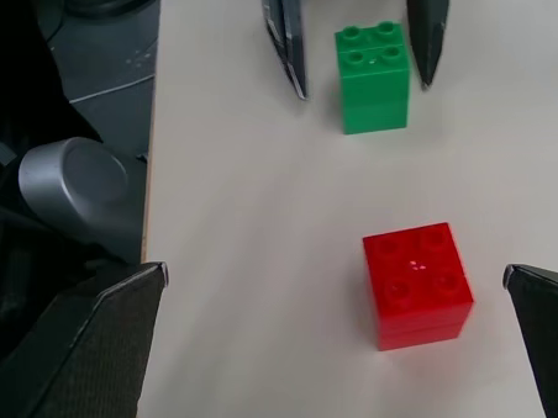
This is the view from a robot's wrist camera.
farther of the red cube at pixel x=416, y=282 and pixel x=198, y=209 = Pixel x=198, y=209
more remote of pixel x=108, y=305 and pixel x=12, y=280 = Pixel x=12, y=280
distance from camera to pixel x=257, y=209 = 0.232 m
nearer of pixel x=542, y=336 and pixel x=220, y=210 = Pixel x=542, y=336
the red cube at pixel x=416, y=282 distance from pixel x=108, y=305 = 0.107 m
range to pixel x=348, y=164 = 0.236 m
